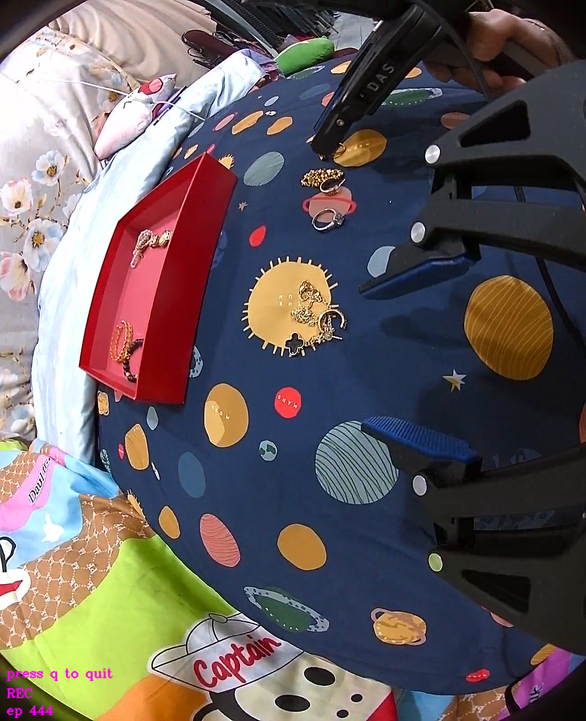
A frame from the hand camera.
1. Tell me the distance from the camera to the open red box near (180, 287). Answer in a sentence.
In camera coordinates, the open red box near (180, 287) has a depth of 0.214 m.
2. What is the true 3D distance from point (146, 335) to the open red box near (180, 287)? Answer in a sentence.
Point (146, 335) and the open red box near (180, 287) sit about 0.051 m from each other.
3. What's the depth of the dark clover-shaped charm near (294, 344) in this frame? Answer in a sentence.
From the lens, the dark clover-shaped charm near (294, 344) is about 0.177 m away.
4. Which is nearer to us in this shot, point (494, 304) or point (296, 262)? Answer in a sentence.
Comparing how far point (494, 304) and point (296, 262) are from the camera, the nearer is point (494, 304).
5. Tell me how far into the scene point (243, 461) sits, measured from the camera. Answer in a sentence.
From where the picture was taken, point (243, 461) is about 0.185 m away.
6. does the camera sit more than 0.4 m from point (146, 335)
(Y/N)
N
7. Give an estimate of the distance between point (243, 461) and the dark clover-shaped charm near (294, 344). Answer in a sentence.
As the crow flies, point (243, 461) to the dark clover-shaped charm near (294, 344) is 0.090 m.
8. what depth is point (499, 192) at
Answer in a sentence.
Measured from the camera, point (499, 192) is 0.113 m away.
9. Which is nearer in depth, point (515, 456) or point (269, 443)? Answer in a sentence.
Between point (515, 456) and point (269, 443), the one that comes first in depth is point (515, 456).
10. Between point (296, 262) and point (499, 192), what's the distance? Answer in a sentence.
Point (296, 262) and point (499, 192) sit about 0.152 m from each other.
